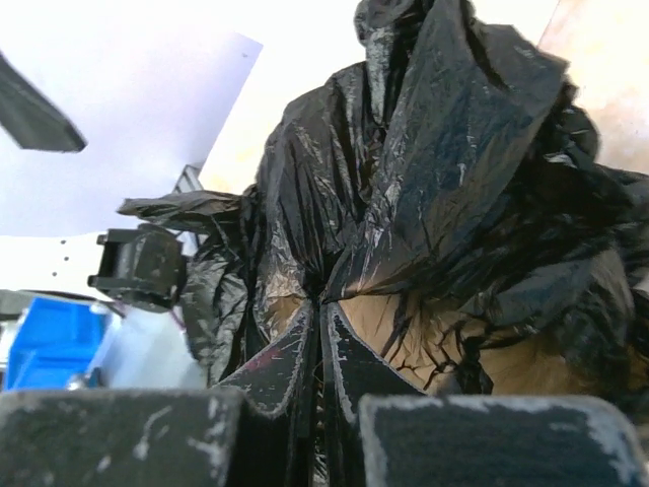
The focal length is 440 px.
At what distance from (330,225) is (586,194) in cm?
9.5

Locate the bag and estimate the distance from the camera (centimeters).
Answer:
(450, 203), 13.9 centimeters

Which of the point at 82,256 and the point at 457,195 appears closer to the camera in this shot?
the point at 457,195

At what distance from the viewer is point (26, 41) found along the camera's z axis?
0.587 m

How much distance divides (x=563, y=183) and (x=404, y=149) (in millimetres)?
64

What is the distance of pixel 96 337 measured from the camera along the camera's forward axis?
0.899m

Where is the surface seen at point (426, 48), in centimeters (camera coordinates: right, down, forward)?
(3.4, -6.5, 14.5)

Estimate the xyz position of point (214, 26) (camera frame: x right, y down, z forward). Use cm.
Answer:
(-17.0, -33.5, 68.0)

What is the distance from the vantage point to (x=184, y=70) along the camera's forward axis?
695 millimetres

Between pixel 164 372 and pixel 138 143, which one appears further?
pixel 138 143

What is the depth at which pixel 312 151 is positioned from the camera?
0.170 meters

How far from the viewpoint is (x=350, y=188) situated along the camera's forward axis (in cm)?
16.0

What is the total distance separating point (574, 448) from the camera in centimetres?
3.1

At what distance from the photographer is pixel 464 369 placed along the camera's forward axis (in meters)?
0.164

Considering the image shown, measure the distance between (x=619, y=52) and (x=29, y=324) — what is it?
43.03 inches

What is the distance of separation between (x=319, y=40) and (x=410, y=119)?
46.6 cm

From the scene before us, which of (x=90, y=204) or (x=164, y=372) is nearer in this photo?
(x=164, y=372)

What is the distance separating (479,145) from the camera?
137 mm
